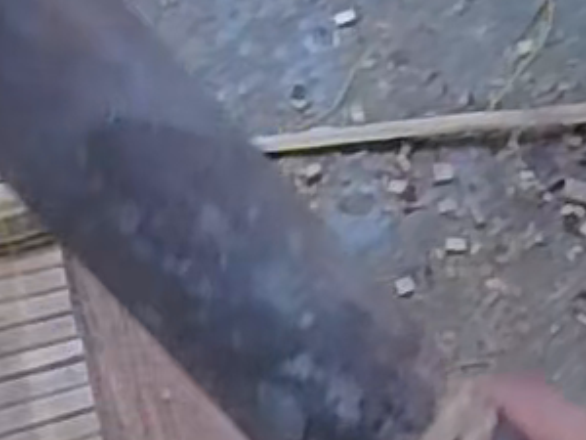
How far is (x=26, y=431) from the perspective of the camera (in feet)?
1.965

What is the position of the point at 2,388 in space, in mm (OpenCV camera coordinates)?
(-135, 78, 606)

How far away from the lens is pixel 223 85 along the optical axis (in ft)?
2.416

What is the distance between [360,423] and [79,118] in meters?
0.103

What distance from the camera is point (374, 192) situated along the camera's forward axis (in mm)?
705

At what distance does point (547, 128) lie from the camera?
71.7 centimetres

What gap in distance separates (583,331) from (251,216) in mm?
388

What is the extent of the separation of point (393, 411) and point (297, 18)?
1.523 ft

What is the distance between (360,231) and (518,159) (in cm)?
9.9

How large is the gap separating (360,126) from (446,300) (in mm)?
115

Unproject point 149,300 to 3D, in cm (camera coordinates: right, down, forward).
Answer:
(-3.6, 2.0, 32.1)

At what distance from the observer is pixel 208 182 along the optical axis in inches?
12.47

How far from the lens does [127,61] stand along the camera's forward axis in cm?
31.3

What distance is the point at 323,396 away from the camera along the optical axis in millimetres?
321

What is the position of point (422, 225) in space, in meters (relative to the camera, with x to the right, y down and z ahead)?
(0.071, 0.003, 0.696)

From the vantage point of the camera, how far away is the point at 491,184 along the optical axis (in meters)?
0.704

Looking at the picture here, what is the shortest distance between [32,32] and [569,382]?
429 mm

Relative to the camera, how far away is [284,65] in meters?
0.742
